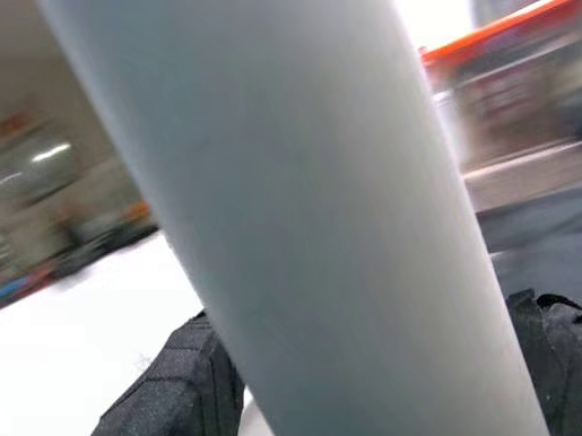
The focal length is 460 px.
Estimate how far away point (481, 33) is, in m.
0.858
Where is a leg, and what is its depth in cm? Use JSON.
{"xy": [316, 227], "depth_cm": 5.5}
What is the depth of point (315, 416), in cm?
6.2
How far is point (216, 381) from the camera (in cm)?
7.5
